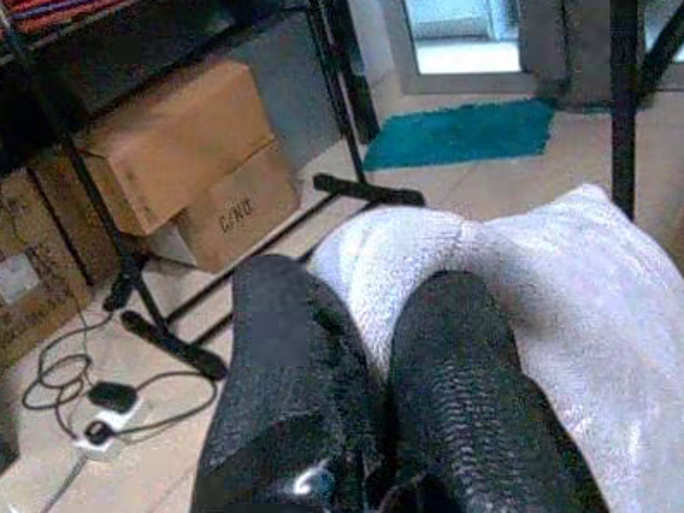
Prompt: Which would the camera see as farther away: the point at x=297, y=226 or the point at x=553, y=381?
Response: The point at x=297, y=226, it's more distant.

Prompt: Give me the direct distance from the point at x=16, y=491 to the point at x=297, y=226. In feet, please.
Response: Somewhere around 2.7 feet.

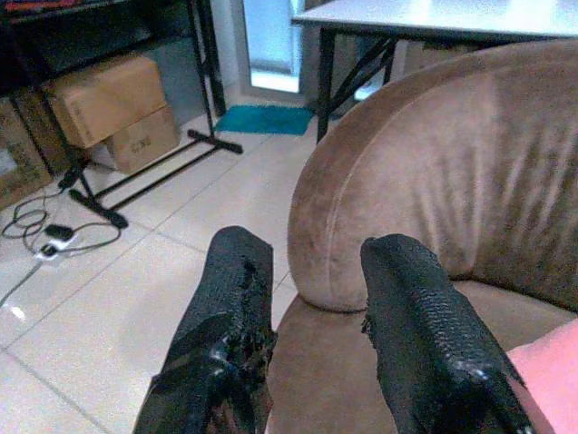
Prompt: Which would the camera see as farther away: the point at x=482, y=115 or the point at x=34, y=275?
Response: The point at x=34, y=275, it's more distant.

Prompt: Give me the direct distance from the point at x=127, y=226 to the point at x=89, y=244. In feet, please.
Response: Somewhere around 0.5 feet.

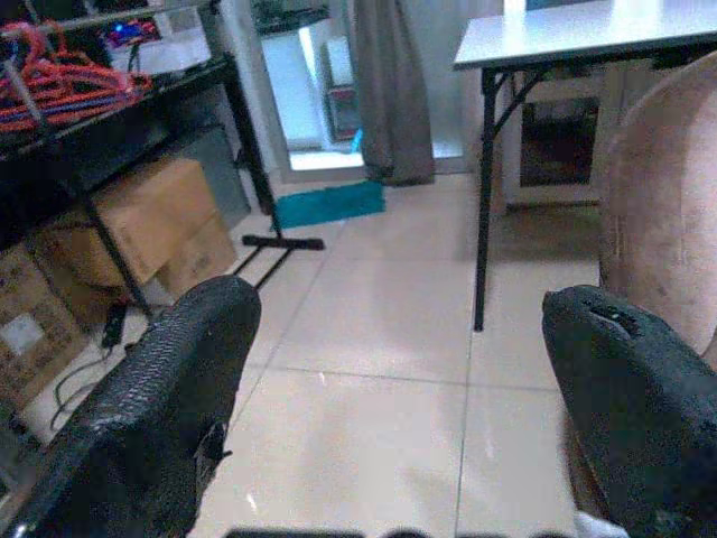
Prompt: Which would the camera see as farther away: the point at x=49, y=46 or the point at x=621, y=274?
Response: The point at x=49, y=46, it's more distant.

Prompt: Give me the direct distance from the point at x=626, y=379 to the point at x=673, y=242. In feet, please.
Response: Somewhere around 1.9 feet.

